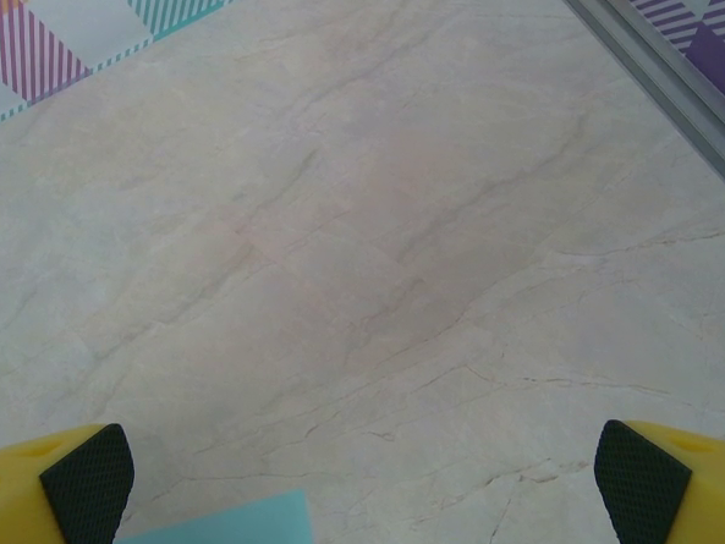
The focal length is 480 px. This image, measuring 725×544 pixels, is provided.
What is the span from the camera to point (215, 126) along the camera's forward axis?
0.444m

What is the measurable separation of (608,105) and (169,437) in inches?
15.45

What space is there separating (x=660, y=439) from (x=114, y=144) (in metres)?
0.518

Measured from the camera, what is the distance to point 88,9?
0.495 metres

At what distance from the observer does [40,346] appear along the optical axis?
398 millimetres

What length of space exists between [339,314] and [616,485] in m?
0.257

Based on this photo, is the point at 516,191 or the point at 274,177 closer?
the point at 516,191

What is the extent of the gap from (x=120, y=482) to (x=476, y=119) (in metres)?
0.348

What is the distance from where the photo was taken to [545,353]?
0.292m

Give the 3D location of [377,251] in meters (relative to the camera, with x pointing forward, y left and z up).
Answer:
(0.349, -0.011, 0.015)

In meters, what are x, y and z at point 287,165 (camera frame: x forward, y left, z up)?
(0.403, 0.063, 0.090)

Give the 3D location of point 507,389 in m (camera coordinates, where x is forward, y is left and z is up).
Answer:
(0.290, -0.087, -0.070)

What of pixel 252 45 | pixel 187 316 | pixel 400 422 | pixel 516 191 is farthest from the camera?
pixel 252 45

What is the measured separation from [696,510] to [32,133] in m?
0.638

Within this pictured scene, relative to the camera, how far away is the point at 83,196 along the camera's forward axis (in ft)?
1.498

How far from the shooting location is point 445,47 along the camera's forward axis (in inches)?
16.06

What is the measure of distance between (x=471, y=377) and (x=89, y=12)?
0.533m

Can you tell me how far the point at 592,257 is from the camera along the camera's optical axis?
30.6 centimetres

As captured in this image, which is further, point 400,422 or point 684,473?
point 400,422

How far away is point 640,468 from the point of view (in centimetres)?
8.1

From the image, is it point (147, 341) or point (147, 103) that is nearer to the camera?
point (147, 341)

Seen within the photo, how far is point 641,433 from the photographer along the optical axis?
0.082 m

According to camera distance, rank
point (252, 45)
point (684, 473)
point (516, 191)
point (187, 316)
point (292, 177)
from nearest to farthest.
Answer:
point (684, 473)
point (516, 191)
point (187, 316)
point (292, 177)
point (252, 45)
